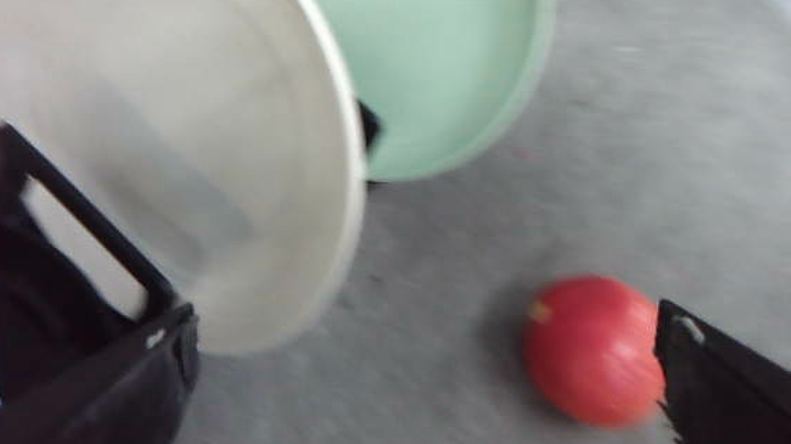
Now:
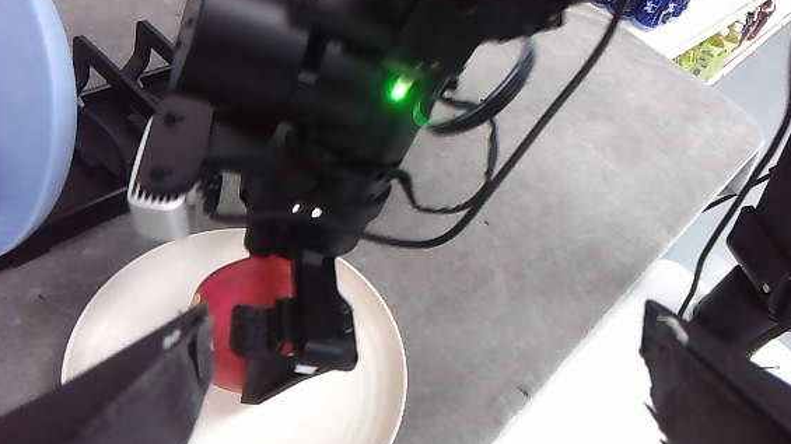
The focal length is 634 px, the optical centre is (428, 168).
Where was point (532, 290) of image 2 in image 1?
hidden
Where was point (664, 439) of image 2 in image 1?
on the gripper
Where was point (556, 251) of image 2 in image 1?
hidden
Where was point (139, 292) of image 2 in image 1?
out of view
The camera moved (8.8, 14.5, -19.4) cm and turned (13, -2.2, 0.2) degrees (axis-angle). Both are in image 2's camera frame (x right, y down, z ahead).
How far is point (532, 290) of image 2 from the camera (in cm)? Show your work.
In image 1: hidden, so can't triangulate
Depth: about 54.3 cm
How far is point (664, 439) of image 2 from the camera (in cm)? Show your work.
In image 1: it moves with the camera, so can't triangulate
Depth: about 11.4 cm
